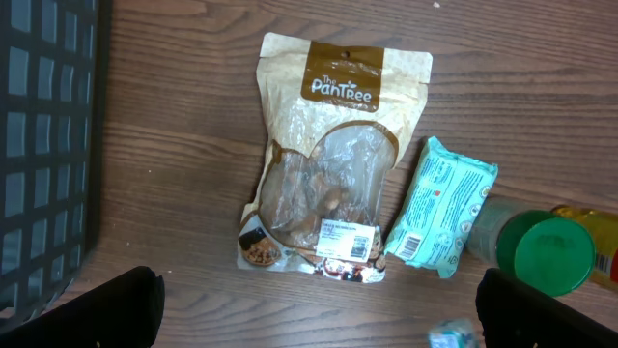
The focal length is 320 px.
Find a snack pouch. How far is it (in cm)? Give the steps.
Position in the image: (454, 179)
Endpoints: (414, 266), (462, 155)
Size in the image = sqrt((462 - 414)**2 + (266 - 155)**2) = 121 px
Real size ~ 11.9 cm
Depth = focal length * real size / size in the image = 320 * 11.9 / 121 = 31.5 cm
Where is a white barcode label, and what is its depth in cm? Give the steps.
Position in the image: (346, 238)
Endpoints: (319, 237), (371, 244)
Size in the image = sqrt((371 - 319)**2 + (244 - 237)**2) = 52 px
Real size ~ 4.8 cm
Depth = focal length * real size / size in the image = 320 * 4.8 / 52 = 29.5 cm
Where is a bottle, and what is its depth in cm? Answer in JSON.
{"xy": [600, 221], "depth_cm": 27.9}
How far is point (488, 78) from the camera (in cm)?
30.7
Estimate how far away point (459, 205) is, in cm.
29.8
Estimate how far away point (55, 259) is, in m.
0.234
